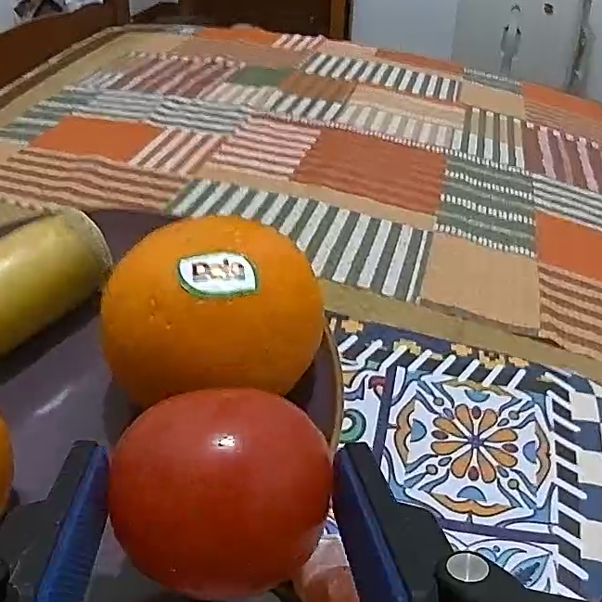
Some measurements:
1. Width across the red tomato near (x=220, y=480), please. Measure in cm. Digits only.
4.4
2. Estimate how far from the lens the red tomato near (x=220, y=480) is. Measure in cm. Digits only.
10.0
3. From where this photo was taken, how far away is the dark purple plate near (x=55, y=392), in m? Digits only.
0.197
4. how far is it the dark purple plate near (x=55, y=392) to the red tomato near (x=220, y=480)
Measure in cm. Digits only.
11.3
